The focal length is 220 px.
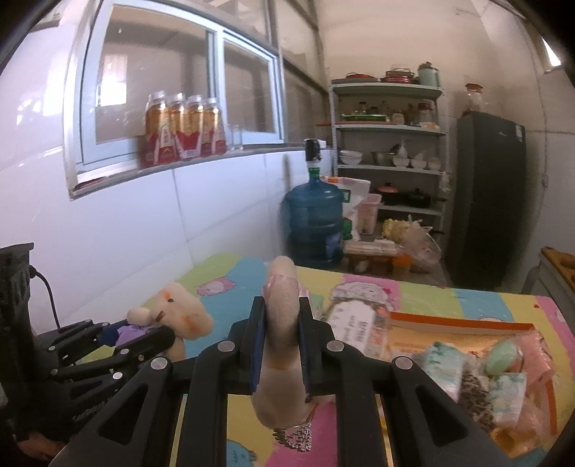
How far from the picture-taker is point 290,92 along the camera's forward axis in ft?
4.052

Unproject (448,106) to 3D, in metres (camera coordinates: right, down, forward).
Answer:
(1.535, -1.286, 1.307)

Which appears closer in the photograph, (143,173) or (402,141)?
(143,173)

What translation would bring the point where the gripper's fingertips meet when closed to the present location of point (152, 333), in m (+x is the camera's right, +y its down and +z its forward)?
(-0.099, 0.030, 0.007)

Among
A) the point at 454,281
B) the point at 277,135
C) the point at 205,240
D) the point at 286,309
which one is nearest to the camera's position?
the point at 286,309

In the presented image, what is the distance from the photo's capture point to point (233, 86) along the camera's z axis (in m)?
0.727

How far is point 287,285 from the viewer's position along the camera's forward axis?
11.5 cm

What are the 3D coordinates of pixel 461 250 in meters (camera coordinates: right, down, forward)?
(1.458, 0.041, 1.373)

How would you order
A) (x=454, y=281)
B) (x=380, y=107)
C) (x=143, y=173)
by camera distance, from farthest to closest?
1. (x=380, y=107)
2. (x=454, y=281)
3. (x=143, y=173)

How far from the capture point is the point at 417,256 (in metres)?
0.886

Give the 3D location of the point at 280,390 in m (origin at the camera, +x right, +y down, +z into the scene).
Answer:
(-0.001, 0.076, 0.099)

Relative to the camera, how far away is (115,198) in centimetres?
33.6

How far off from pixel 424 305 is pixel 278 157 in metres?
0.833

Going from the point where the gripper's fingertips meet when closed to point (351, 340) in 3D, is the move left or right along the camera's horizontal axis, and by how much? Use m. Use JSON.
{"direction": "right", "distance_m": 0.076}

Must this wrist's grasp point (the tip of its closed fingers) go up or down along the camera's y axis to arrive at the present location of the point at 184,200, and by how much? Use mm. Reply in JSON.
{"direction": "up", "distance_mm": 149}

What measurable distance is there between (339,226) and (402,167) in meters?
1.068

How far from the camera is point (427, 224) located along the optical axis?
5.519 feet

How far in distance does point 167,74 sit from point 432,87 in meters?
1.856

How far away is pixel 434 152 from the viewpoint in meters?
1.563

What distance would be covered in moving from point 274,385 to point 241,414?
16.4 centimetres

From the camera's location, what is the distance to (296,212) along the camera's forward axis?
1.011 metres

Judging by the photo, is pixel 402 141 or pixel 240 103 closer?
pixel 240 103

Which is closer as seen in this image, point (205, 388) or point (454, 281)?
point (205, 388)

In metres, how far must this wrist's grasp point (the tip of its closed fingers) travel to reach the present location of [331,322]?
0.153

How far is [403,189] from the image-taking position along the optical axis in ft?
5.994

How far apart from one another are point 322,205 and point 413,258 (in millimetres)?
490

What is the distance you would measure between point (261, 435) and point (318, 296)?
19.7 centimetres
